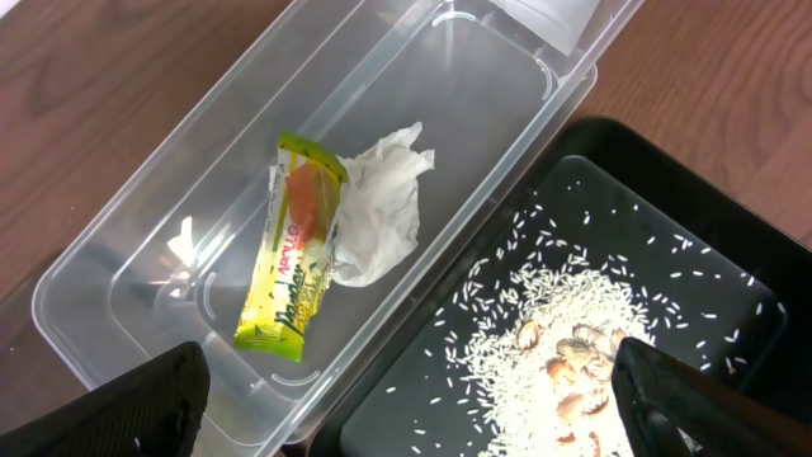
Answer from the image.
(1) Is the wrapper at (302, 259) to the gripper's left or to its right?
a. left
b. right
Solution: a
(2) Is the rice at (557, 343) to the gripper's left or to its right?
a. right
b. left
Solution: a
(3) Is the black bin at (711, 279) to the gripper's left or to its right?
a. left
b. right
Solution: b
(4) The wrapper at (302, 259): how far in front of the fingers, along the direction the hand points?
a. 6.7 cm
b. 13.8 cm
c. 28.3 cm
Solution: b
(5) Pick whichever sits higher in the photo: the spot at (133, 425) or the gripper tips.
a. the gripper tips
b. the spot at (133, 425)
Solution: a
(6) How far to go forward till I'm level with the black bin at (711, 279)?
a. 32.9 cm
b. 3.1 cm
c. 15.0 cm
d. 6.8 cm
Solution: c
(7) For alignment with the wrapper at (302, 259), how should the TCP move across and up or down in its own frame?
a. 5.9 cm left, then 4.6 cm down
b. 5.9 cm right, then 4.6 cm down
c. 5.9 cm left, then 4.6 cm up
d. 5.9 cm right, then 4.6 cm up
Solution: a
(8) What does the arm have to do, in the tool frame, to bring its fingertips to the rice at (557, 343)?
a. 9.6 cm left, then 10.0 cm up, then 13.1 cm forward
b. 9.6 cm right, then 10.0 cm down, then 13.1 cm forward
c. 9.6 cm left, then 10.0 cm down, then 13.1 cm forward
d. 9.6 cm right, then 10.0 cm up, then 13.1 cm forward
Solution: b
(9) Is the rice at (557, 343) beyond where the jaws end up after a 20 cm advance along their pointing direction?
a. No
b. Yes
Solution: a
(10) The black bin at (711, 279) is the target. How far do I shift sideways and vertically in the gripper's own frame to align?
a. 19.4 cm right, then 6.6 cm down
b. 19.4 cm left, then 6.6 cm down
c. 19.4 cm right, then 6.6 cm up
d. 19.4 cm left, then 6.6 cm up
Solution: a
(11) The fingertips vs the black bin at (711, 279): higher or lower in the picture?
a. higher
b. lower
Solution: b
